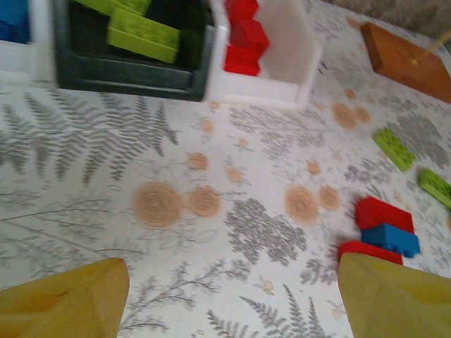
Query: With 12 o'clock as straight ahead, which is closer to the direction of the blue brick seen at <392, 239> for a viewer in front of the camera looking back at it: 3 o'clock or 9 o'clock?
Result: 9 o'clock
Query: In the camera's view, which direction should the gripper travel to reach the red brick seen at <385, 215>, right or left?
Result: right
Query: Which way should the blue brick seen at <392, 239> slide to reach the nearer side edge of the photo, right or left?
Result: right
